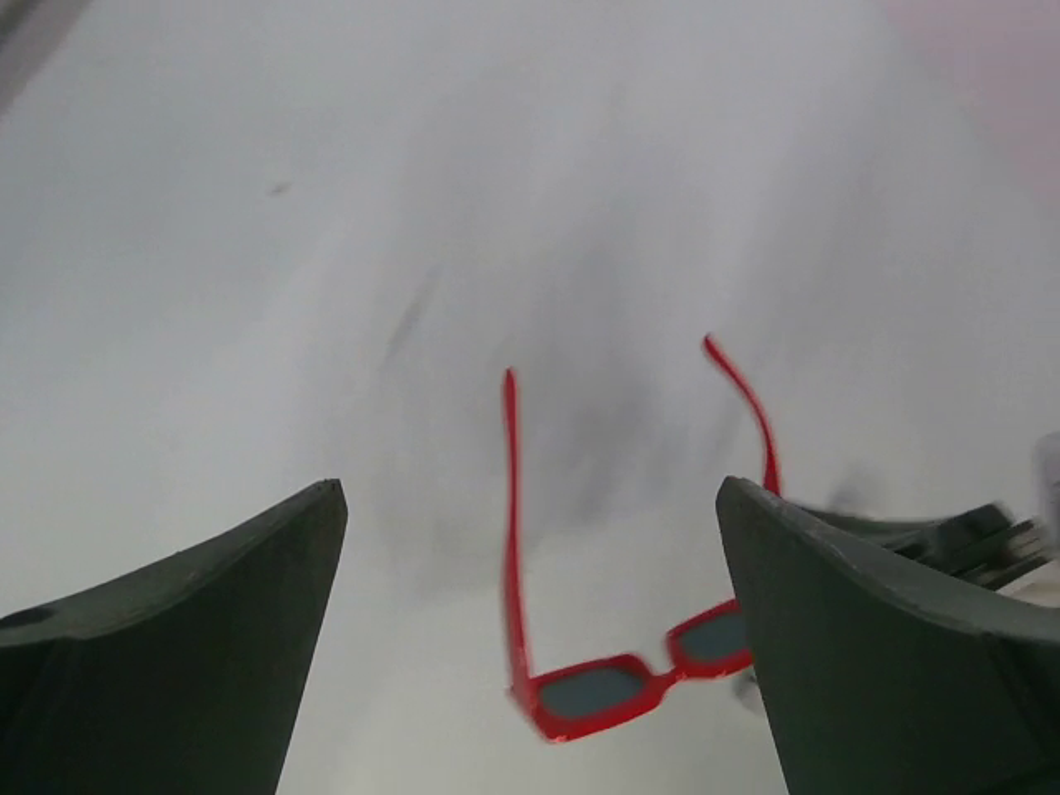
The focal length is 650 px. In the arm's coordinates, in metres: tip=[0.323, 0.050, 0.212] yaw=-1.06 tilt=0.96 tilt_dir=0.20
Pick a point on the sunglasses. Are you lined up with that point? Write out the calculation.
Sunglasses: at (597, 686)
Going straight down, the gripper lands at: (378, 443)
Offset right in the picture ~ 0.080 m
Offset up in the picture ~ -0.105 m
Picture right, in the arm's axes = (cos(yaw), sin(yaw)) = (cos(-1.06), sin(-1.06)) = (0.489, -0.872)
Picture up, in the arm's axes = (-sin(yaw), cos(yaw)) = (0.872, 0.489)
Move = offset right * picture right + offset up * picture up = 0.080 * (0.489, -0.872) + (-0.105) * (0.872, 0.489) = (-0.052, -0.121) m
New position = tip + move = (0.323, 0.050) + (-0.052, -0.121) = (0.271, -0.071) m
Distance to move = sqrt((-0.052)**2 + (-0.121)**2) = 0.132 m
Lined up (within 0.02 m)? 0.132 >= 0.02, so no
